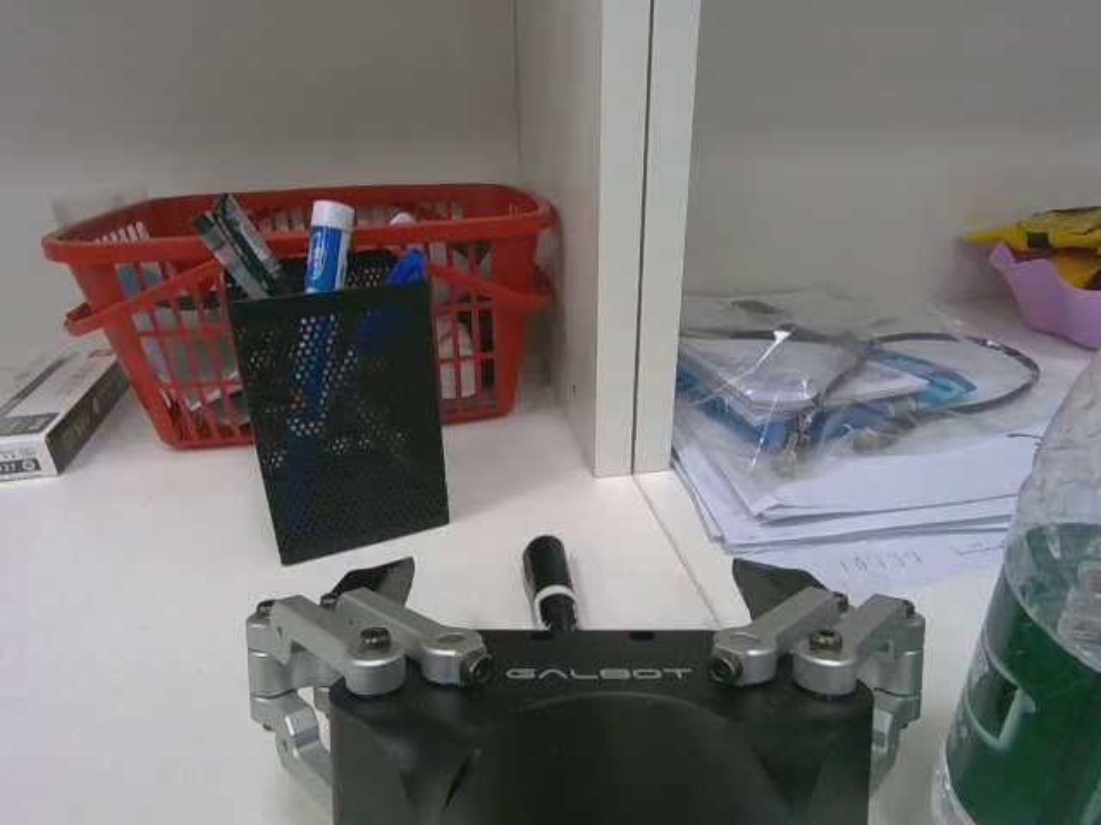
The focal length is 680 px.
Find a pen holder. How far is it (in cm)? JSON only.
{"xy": [338, 365], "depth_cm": 24.7}
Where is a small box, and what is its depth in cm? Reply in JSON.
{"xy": [55, 403], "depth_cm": 37.1}
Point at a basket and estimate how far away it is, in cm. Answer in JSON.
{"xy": [147, 275], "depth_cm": 30.6}
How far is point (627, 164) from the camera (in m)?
0.269
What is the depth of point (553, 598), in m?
0.236
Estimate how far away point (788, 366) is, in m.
0.323
